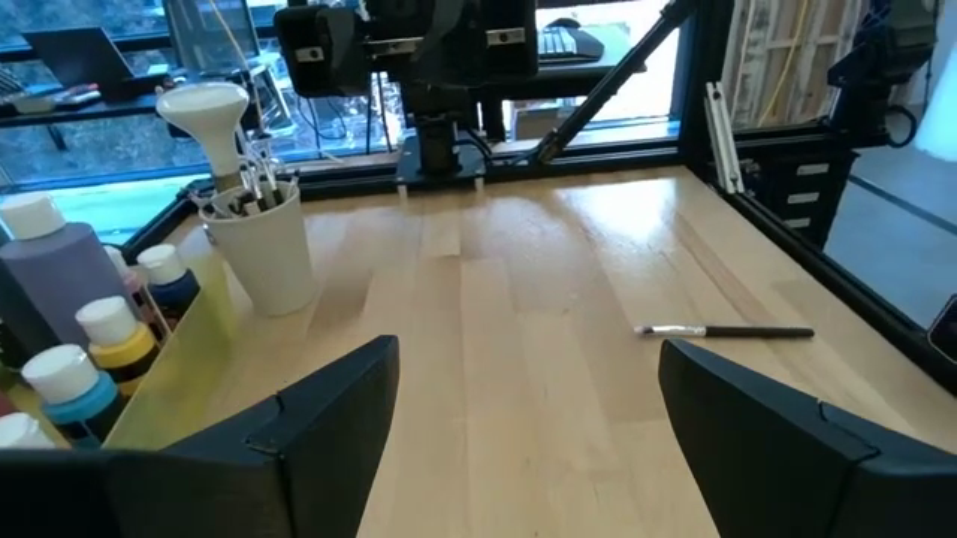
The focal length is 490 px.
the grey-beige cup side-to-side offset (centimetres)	19.9 to the left
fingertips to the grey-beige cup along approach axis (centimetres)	29.7
